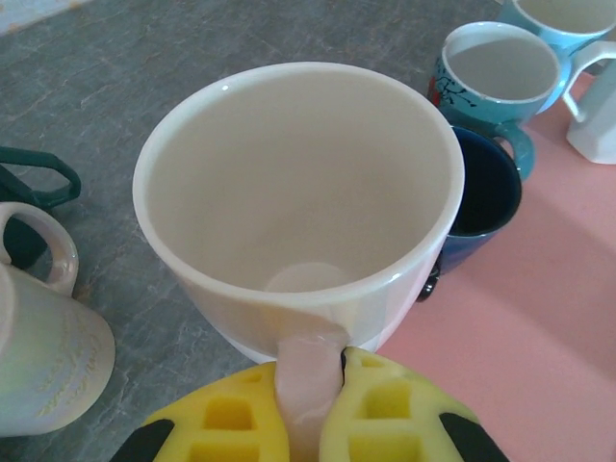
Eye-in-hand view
Estimate how far from the lens the spot at pixel <371, 80> is.
4.3 inches
Tell me how far into the scene the spot at pixel <445, 334> sits, measured from the camera.
10.9 inches
Checking: how far is the spot at pixel <424, 407> from the spot at pixel <248, 103>?
3.8 inches
How much distance separates the camera from the spot at pixel <284, 442>?
2.4 inches
